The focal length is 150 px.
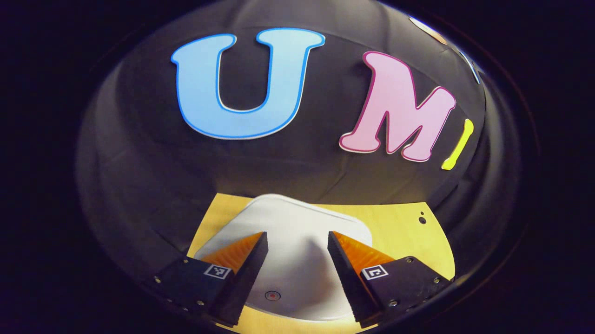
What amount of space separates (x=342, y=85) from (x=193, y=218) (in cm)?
85.6

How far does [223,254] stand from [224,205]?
469mm

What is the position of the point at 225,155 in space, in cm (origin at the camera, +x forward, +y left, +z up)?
(35.9, 18.8, 4.5)

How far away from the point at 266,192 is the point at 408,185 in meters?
0.57

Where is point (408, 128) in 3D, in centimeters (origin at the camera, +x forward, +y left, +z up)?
(30.2, -29.7, 12.6)

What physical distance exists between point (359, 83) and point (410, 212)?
0.73m

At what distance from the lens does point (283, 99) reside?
26.6 centimetres

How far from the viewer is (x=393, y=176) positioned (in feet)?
1.45

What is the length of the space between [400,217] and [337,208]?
0.34 meters

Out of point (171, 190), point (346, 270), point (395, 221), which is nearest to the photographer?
point (346, 270)

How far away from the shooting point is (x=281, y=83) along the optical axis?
0.24 m

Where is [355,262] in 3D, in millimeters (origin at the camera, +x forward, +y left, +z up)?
(82, -42, -76)

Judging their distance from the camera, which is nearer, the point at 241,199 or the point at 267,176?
the point at 267,176

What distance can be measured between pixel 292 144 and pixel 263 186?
0.20 metres

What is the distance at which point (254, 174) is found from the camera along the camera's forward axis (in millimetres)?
421

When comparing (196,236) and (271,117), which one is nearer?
(271,117)

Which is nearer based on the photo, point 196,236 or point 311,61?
point 311,61

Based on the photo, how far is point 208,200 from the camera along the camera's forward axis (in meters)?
0.52

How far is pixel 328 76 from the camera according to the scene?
0.23 metres

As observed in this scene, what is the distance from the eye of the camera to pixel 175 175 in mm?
406

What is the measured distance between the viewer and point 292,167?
1.328 feet

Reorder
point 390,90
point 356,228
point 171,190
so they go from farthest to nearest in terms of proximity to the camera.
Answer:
point 171,190
point 390,90
point 356,228

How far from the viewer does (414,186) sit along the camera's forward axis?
1.620 feet
